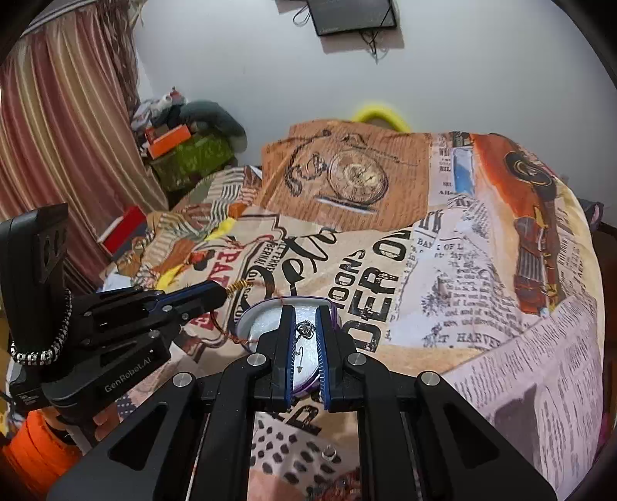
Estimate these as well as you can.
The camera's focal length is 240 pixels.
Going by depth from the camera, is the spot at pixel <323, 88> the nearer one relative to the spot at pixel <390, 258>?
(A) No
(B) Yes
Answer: (A)
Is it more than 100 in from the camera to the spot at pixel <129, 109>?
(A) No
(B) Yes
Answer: (A)
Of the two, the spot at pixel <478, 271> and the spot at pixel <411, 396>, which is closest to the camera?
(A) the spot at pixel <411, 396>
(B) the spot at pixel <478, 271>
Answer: (A)
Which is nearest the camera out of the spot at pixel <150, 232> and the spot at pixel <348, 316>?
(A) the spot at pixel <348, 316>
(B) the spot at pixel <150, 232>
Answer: (A)
